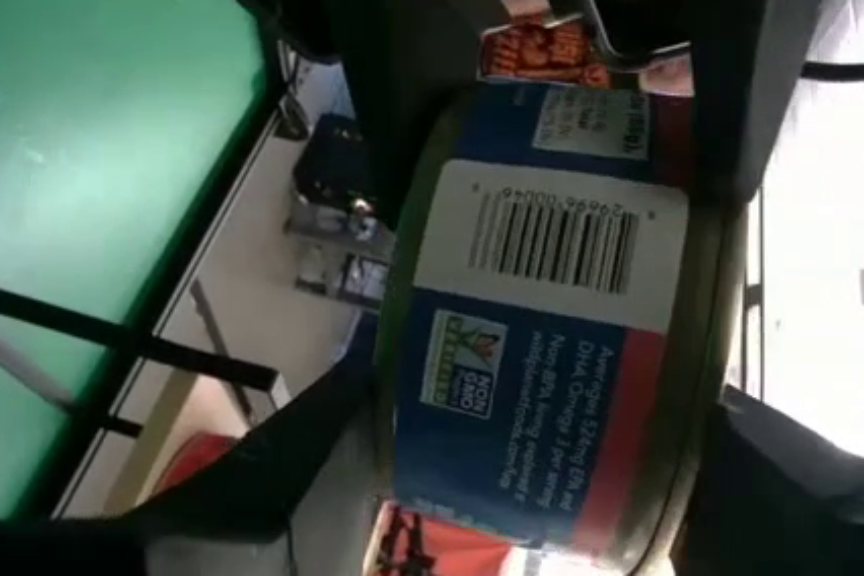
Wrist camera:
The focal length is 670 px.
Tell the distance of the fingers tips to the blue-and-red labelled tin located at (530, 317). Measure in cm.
Roughly 2.5 centimetres
